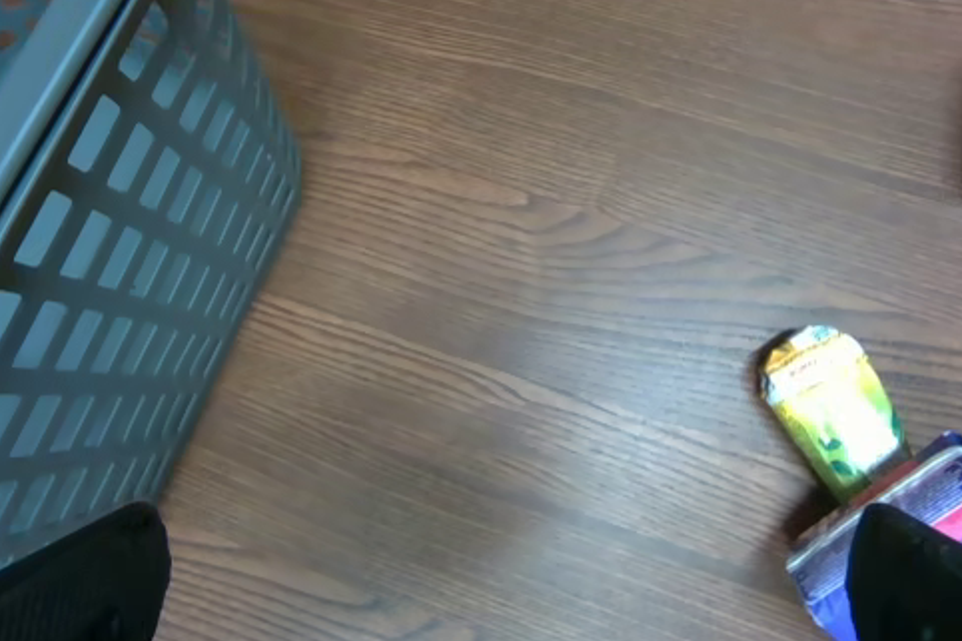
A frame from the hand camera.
Prompt: Would the hand remain short of the grey basket at (54, 250) following a 9 cm forward move along its axis?
Response: yes

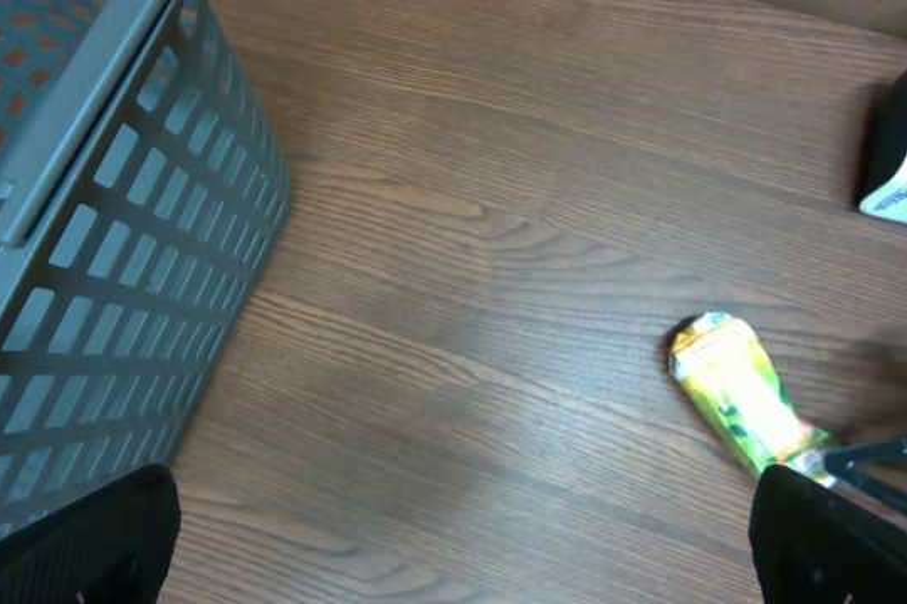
Prompt: Would the hand remain short of the grey slatted basket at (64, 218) following a 21 cm forward move along its axis?
Response: no

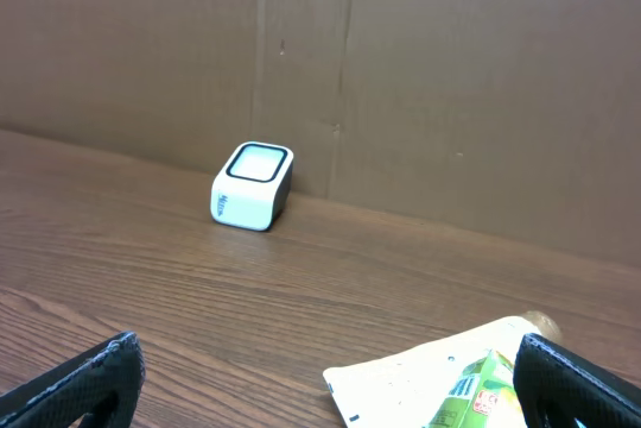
Prompt: Would the hand remain short of the tube at (468, 400) following a 5.8 cm forward move along its axis?
Response: yes

